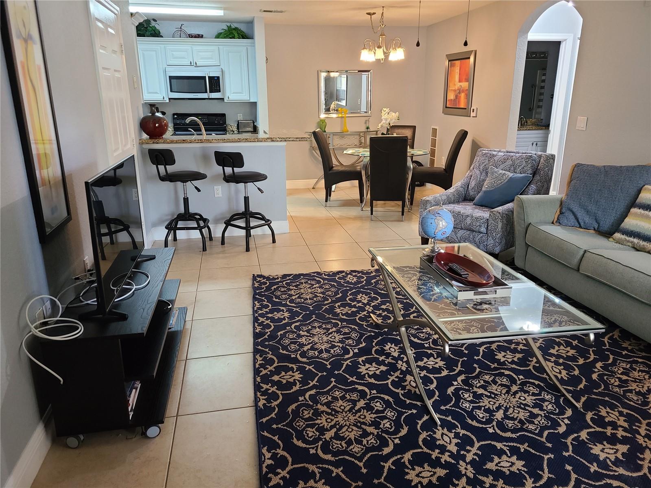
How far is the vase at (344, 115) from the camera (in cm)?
753.9
